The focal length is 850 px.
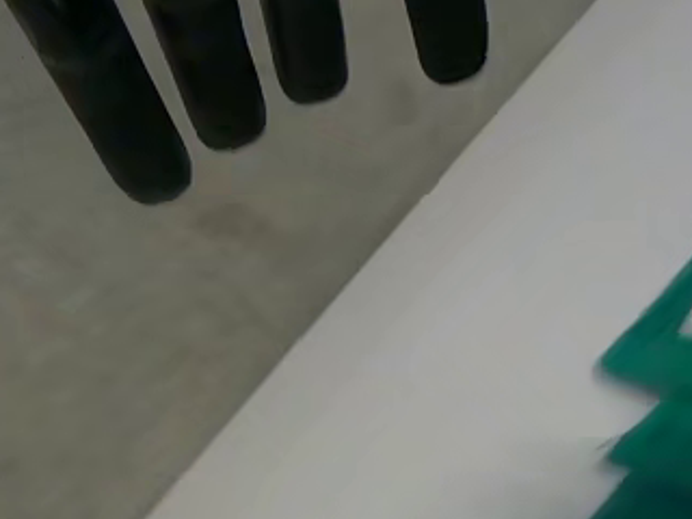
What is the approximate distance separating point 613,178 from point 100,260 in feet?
1.225

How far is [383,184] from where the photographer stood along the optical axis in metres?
0.723

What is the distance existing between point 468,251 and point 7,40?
1.163ft

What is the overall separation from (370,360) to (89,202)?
24.9 cm

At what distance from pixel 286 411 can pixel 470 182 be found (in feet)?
0.748

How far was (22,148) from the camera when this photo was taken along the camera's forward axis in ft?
2.052

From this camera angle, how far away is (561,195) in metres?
0.496

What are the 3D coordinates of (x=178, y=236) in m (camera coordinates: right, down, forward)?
(-0.124, -0.016, 0.659)

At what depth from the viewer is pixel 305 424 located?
53.2 cm

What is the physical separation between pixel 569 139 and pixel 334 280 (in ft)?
0.768

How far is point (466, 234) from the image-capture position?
57.5 centimetres

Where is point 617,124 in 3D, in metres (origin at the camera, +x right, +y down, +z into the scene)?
(0.167, -0.083, 0.512)

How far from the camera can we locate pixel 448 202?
0.660 metres

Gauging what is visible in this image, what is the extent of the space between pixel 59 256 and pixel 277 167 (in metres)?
0.176

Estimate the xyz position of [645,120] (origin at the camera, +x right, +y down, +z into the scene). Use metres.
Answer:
(0.175, -0.082, 0.485)

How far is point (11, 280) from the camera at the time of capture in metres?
0.617

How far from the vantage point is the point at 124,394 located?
638 millimetres

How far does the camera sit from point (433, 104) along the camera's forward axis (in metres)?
0.744
